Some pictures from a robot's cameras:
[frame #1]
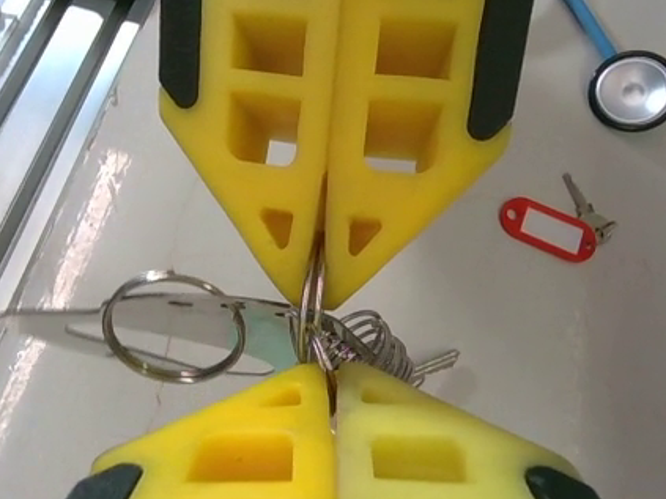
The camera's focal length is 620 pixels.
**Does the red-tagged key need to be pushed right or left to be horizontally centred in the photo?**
Left.

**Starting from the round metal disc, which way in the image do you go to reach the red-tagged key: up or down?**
Down.

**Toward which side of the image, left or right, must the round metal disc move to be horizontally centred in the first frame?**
Left.

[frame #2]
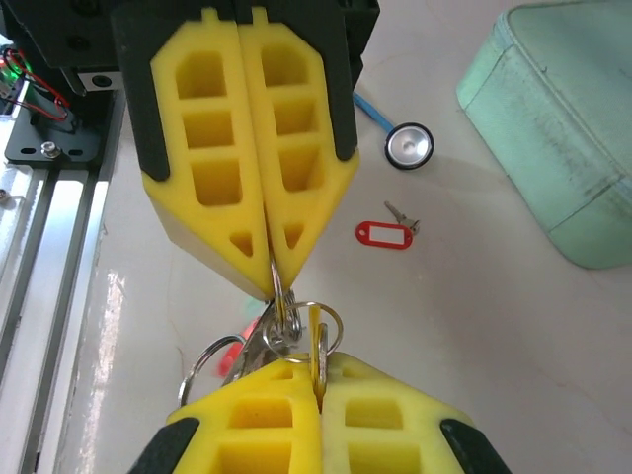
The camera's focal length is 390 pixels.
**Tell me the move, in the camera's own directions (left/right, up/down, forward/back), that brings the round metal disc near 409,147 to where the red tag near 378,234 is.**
3.6 centimeters to the left, 8.3 centimeters down and 3.8 centimeters back.

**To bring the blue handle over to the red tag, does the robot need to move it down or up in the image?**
Down.

